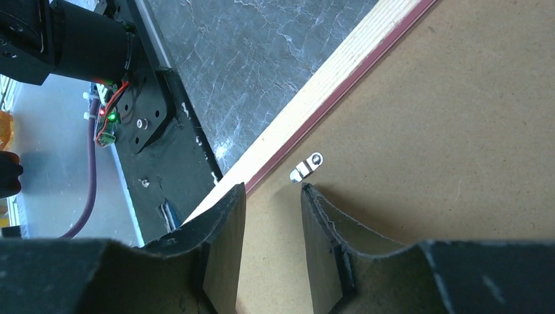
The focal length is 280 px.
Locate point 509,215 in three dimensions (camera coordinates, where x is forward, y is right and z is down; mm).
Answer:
(103, 86, 21)

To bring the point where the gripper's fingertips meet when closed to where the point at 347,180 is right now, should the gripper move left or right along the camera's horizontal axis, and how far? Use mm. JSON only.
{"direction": "right", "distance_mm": 37}

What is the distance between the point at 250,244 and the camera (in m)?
0.177

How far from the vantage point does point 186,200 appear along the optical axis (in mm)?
231

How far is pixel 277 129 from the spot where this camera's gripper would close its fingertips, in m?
0.033

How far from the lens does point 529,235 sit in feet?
0.327

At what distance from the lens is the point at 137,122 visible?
26.5 cm

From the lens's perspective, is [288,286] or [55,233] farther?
[55,233]

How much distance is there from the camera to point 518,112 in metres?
0.102

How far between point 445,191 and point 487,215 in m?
0.016

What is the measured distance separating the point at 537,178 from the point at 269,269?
0.433ft

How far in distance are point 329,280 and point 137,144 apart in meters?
0.247

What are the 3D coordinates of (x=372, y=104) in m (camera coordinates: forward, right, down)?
(0.134, 0.046, -0.025)

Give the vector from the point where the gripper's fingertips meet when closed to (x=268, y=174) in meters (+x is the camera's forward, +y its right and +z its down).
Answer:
(0.020, -0.003, -0.007)

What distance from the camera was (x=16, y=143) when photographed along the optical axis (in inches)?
22.01

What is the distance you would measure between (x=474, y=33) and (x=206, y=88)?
0.174m

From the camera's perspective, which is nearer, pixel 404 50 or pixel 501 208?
pixel 501 208

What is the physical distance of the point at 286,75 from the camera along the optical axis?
177 millimetres

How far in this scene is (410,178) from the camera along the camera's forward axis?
0.123 metres

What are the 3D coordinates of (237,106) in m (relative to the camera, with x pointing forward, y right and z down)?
(0.202, -0.028, -0.037)

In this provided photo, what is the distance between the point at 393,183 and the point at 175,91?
7.74 inches

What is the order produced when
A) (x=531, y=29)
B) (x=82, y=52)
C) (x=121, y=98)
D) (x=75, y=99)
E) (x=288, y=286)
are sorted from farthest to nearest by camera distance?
1. (x=75, y=99)
2. (x=121, y=98)
3. (x=82, y=52)
4. (x=288, y=286)
5. (x=531, y=29)

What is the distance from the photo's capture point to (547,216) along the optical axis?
0.319ft

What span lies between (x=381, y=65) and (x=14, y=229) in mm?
686

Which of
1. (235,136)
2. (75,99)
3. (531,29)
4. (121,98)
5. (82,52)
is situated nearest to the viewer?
(531,29)

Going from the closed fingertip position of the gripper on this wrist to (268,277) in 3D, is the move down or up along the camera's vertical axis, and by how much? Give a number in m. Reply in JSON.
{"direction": "down", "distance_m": 0.055}

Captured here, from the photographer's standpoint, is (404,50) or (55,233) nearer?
(404,50)
